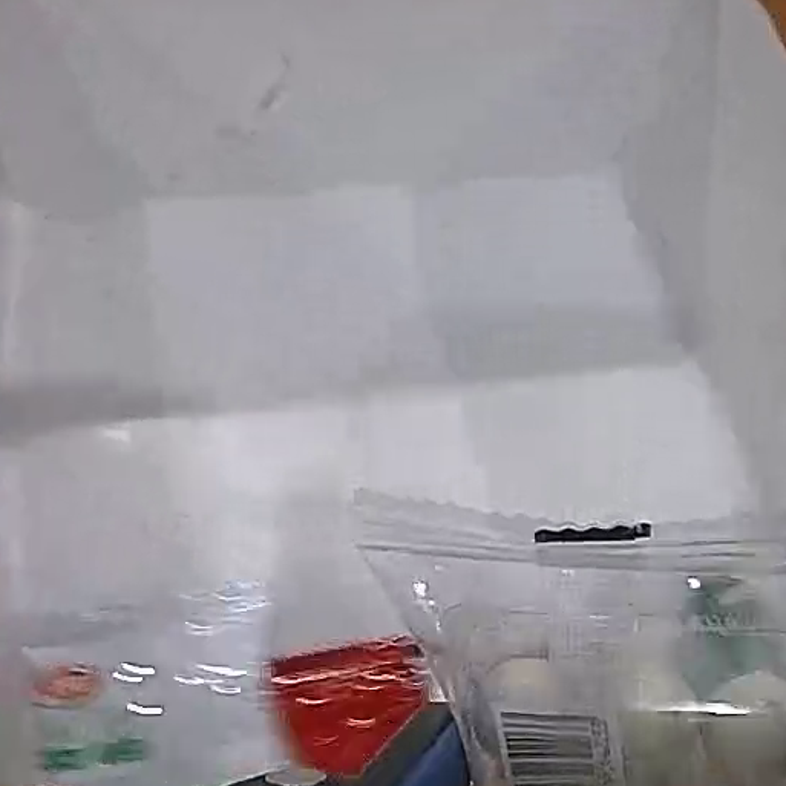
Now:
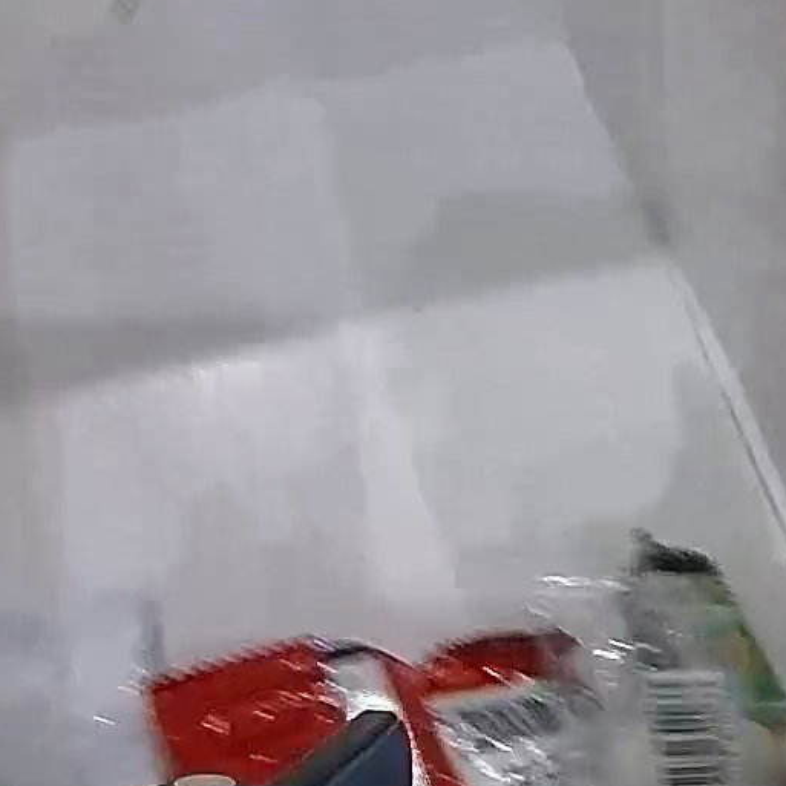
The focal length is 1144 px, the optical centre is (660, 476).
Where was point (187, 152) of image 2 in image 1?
[300, 229]
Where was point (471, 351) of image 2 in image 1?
[534, 422]
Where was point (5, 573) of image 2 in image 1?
[139, 562]
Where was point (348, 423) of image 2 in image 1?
[434, 470]
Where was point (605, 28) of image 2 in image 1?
[658, 168]
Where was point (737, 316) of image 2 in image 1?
[751, 413]
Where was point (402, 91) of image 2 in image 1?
[480, 199]
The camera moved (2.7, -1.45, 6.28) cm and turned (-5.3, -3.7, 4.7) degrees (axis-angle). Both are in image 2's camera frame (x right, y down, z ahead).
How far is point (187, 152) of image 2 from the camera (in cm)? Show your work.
Match in image 1: (300, 229)
Lens distortion: too large to triangulate
Depth: about 27.4 cm
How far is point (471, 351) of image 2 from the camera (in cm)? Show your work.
Match in image 1: (534, 422)
Lens distortion: small
Without the rotation = (534, 422) rotated by (5.3, 3.7, -4.7) degrees = (599, 323)
Parallax in x = 599 - 471 = 128 px
Pixels from centre = 599 - 660 = -61 px
Depth = (focal length * move right - pixels from centre * move ahead) / parallax = (1144 * 2.7 - (-61) * 6.28) / 128 = (3088.8 - (-383.08)) / 128 = 3471.88 / 128 = 27.1 cm
